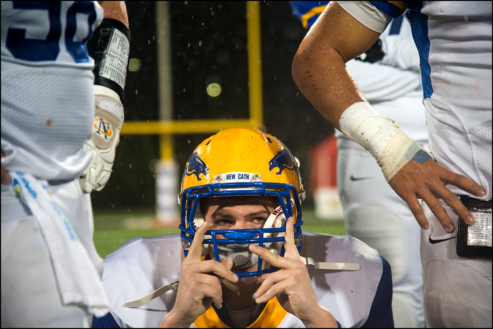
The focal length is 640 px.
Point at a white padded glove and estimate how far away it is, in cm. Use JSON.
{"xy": [103, 138], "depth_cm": 120.9}
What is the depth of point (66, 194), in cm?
99.9
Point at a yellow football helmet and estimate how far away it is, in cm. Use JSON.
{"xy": [242, 178], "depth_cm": 132.1}
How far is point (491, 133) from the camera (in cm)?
111.8
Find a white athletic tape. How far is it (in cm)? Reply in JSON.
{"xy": [380, 138], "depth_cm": 122.2}
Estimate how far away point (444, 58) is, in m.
1.153
